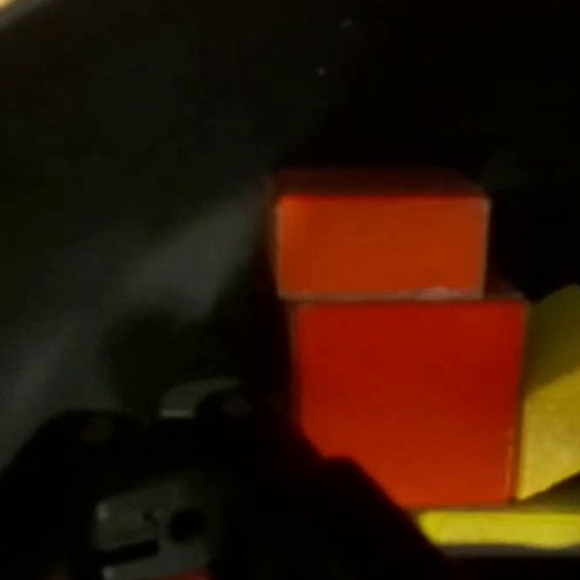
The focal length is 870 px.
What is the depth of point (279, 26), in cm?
11.4
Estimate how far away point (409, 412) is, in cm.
14.0
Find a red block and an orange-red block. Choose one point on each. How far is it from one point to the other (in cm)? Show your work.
Red block: pixel (409, 365), depth ≈ 13.8 cm
Orange-red block: pixel (377, 235), depth ≈ 13.4 cm
Gap across the image ≈ 2.1 cm
Depth gap = 13.8 - 13.4 = 0.4 cm
Straight-line distance = √(gap across the image² + depth gap²) = √(2.1² + 0.4²) = 2.1 cm
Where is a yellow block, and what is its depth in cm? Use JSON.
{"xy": [577, 375], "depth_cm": 14.3}
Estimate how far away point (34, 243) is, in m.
0.14
